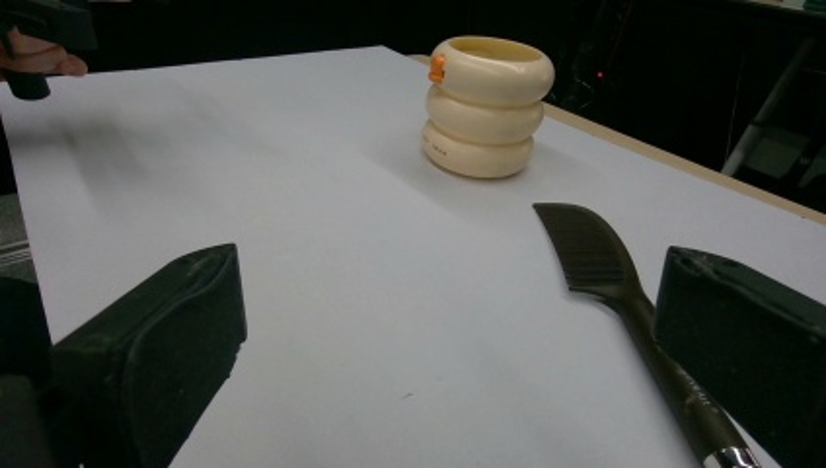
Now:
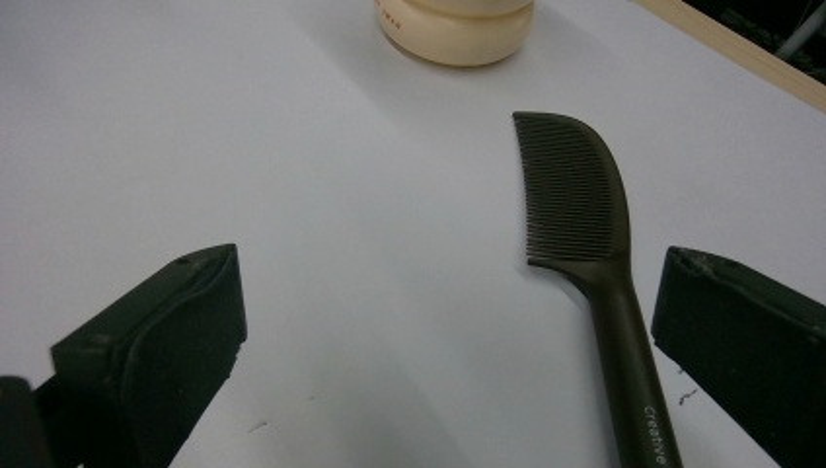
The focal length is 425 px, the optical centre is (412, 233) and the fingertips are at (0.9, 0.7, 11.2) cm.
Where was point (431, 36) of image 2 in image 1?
[467, 158]
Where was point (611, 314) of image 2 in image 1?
[639, 320]
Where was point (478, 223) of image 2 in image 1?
[526, 269]
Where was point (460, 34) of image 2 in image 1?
[487, 156]
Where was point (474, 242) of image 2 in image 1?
[526, 281]
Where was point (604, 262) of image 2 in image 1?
[621, 284]
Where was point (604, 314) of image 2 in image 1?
[634, 321]
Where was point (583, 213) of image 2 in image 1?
[597, 255]
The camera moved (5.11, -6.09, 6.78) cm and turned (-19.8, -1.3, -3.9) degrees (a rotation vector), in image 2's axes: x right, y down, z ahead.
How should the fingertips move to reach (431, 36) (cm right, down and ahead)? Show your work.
Match in image 1: (467, 158)
Lens distortion: small
Corrected for the turn = (467, 158) rotated by (19.8, 1.3, 3.9) degrees = (496, -6)
Disparity in x = 496 - 431 = 65 px
Pixels from centre = 496 - 412 = 84 px
Depth = (focal length * move right - pixels from centre * move ahead) / disparity = (425 * 5.11 - 84 * 6.78) / 65 = (2171.75 - 569.52) / 65 = 1602.23 / 65 = 24.6 cm
Right of the camera = (x - centre x) * depth / focal length = (431 - 412) * 24.6 / 425 = 1.1 cm
Down from the camera = (y - centre y) * depth / focal length = (36 - 233) * 24.6 / 425 = -11.4 cm
From the fingertips = (right, down, depth) - fingertips = (1.1, -11.4, 24.6) - (0.9, 0.7, 11.2) = (0.2, -12.1, 13.4) cm
Between the fingers? no
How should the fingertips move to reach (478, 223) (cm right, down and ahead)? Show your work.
Match in image 1: (526, 269)
Lens distortion: small
Corrected for the turn = (526, 269) rotated by (19.8, 1.3, 3.9) degrees = (542, 128)
Disparity in y = 128 - 223 = -95 px
Pixels from centre = 128 - 233 = -105 px
Depth = (focal length * move down - pixels from centre * move ahead) / disparity = (425 * (-6.09) - (-105) * 6.78) / (-95) = (-2588.25 - (-711.9)) / (-95) = -1876.35 / (-95) = 19.8 cm
Right of the camera = (x - centre x) * depth / focal length = (478 - 412) * 19.8 / 425 = 3.1 cm
Down from the camera = (y - centre y) * depth / focal length = (223 - 233) * 19.8 / 425 = -0.5 cm
From the fingertips = (right, down, depth) - fingertips = (3.1, -0.5, 19.8) - (0.9, 0.7, 11.2) = (2.2, -1.2, 8.6) cm
Between the fingers? no
